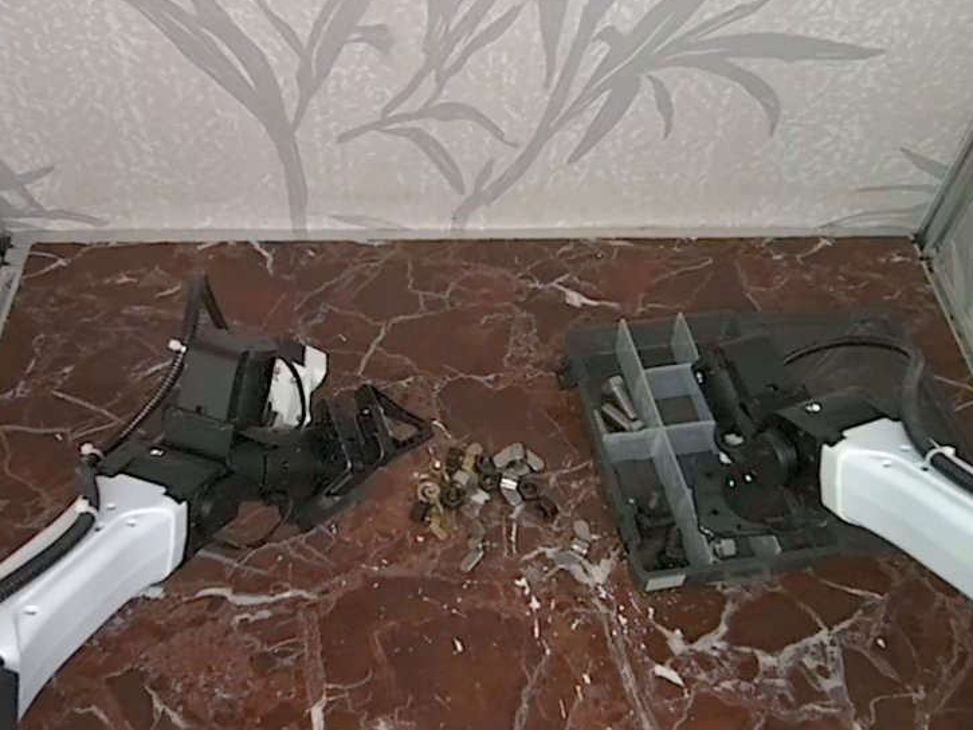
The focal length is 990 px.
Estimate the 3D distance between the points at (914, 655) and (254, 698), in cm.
60.1
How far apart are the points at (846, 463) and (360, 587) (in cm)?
48.9
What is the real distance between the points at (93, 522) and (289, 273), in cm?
67.1
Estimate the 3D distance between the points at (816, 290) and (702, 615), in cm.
46.5
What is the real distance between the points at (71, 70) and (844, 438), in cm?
88.1
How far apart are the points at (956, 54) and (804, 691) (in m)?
0.706
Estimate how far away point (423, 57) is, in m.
1.096
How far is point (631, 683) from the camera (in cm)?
88.4
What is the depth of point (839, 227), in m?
1.284
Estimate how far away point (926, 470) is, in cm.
58.3
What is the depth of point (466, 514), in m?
0.996
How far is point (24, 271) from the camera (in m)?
1.220
